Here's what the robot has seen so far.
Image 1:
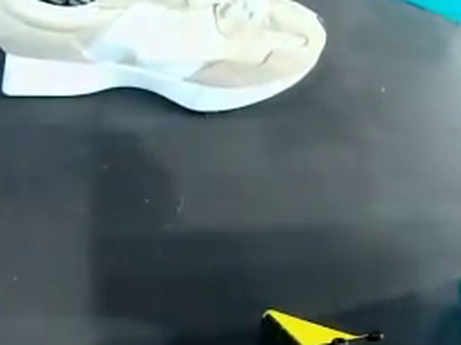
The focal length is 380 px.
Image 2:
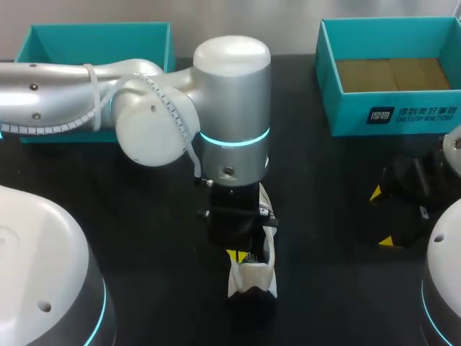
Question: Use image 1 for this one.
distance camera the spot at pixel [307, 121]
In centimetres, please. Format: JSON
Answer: {"estimate_cm": 33.8}

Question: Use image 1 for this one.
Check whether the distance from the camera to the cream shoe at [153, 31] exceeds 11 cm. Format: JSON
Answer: {"estimate": true}

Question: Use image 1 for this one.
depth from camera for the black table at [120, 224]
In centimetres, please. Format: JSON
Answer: {"estimate_cm": 24.7}

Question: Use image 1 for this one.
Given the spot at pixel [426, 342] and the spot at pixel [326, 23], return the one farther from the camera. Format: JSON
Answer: {"estimate": "spot at pixel [326, 23]"}

